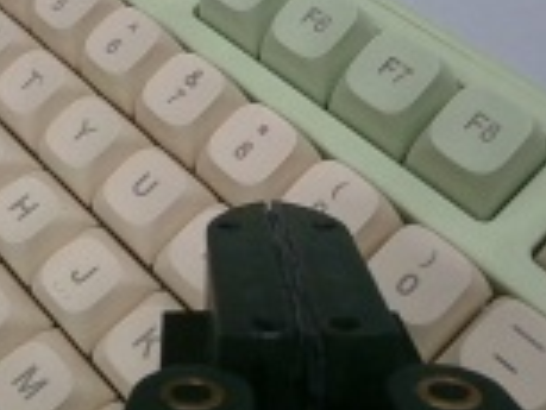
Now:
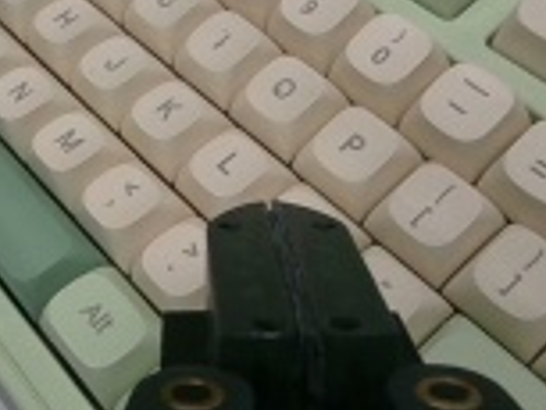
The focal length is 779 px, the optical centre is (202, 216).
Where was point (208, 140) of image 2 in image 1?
hidden
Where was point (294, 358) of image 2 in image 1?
on the gripper
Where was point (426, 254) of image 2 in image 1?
out of view
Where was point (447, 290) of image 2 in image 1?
out of view
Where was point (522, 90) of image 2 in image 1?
out of view
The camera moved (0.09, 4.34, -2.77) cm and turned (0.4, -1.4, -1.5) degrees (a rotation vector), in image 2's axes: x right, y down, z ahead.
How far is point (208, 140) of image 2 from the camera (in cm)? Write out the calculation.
In image 1: hidden, so can't triangulate
Depth ~ 15.3 cm
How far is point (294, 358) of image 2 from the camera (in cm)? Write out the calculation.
In image 1: it moves with the camera, so can't triangulate
Depth ~ 7.2 cm
